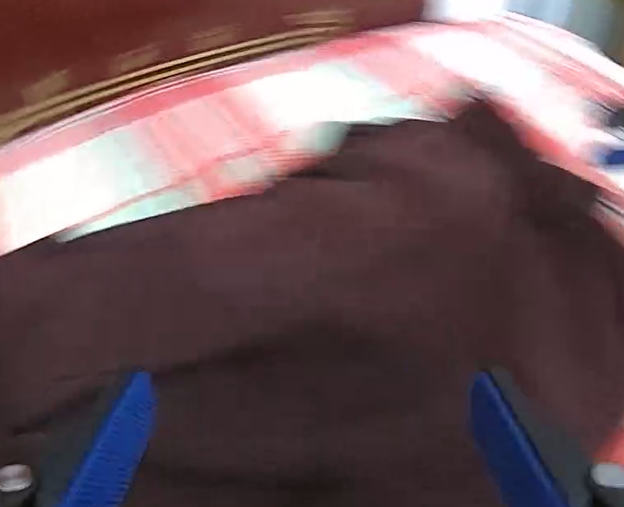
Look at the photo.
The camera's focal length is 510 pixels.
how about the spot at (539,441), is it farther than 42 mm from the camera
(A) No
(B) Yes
B
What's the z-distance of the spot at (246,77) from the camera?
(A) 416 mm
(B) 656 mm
A
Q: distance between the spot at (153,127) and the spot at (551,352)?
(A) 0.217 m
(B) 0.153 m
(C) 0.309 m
C
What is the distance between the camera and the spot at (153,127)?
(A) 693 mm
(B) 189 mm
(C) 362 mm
C
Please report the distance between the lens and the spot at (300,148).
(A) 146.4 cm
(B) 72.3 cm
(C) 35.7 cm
C
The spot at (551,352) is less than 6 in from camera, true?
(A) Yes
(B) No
B
